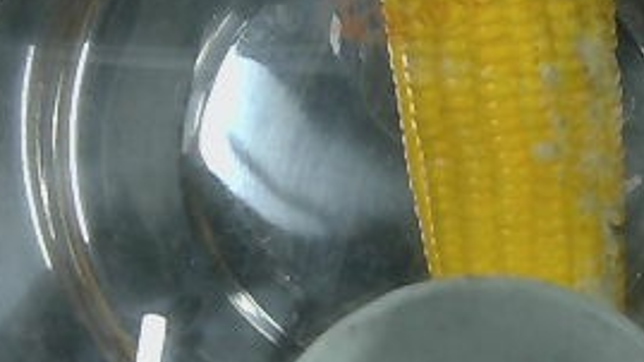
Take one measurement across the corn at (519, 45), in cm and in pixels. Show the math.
True size ≈ 4.8 cm
Opposite edges: (392, 52), (614, 40)
Size in the image = √((614 - 392)² + (52 - 40)²) = 222 px
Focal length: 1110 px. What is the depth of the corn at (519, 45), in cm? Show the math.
Distance from the camera = focal length × true size / size in the image = 1110 × 4.8 / 222 = 24.0 cm
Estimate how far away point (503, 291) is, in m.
0.160
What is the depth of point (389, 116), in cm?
27.5
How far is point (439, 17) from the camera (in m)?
0.230
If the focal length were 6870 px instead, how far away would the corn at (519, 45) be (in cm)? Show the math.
Distance from the camera = focal length × true size / size in the image = 6870 × 4.8 / 222 = 148.5 cm
